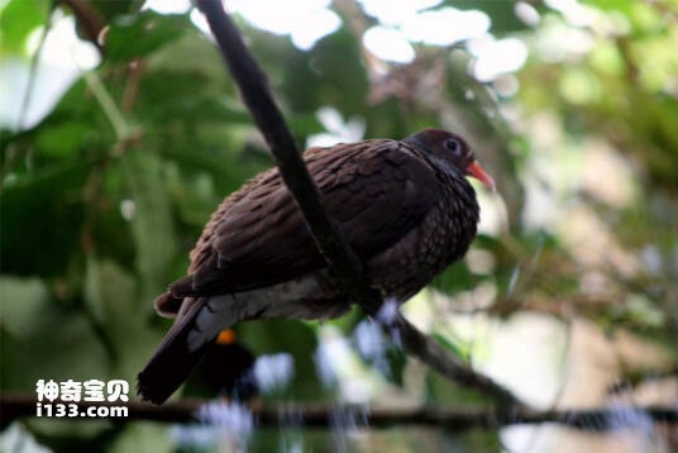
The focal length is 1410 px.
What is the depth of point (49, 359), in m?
1.032
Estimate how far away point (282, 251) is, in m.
0.979
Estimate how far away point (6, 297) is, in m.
1.166
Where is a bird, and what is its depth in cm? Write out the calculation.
Pixel: (286, 260)
Edges: (139, 373), (476, 161)
Size in the image = √((476 − 139)² + (373 − 161)²) = 398 px
Actual size ≈ 28.5 cm
Depth = focal length × actual size / size in the image = 1410 × 28.5 / 398 = 101.0 cm
